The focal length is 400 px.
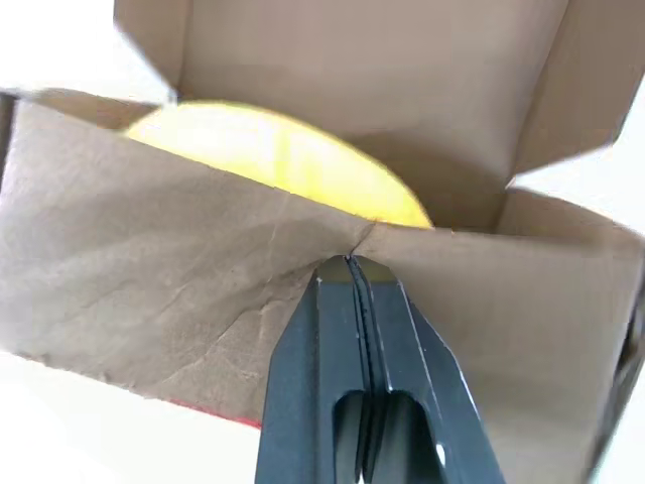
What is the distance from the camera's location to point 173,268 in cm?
10.0

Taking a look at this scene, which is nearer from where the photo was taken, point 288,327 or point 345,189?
point 288,327

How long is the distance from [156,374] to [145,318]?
0.01 m

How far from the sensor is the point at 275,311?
10.1 cm

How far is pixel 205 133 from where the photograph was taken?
0.358 feet

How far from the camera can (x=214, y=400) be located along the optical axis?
0.10m

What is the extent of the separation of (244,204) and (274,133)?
1.9cm

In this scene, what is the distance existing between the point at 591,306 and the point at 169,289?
0.10 m

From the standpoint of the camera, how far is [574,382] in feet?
0.30

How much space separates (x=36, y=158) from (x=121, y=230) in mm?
26

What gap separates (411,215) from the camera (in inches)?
3.77

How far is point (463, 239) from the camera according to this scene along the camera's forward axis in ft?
0.31

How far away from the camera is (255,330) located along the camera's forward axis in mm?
99

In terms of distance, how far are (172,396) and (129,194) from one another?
52 mm

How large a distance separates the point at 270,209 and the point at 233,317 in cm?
2.8

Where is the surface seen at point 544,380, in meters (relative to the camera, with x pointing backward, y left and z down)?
(-0.091, -0.052, 0.031)

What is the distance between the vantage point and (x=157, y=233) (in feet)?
0.33

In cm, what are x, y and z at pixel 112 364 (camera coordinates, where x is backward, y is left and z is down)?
(-10.1, 5.4, 3.1)

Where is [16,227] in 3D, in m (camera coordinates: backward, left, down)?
(-0.096, 0.075, -0.004)
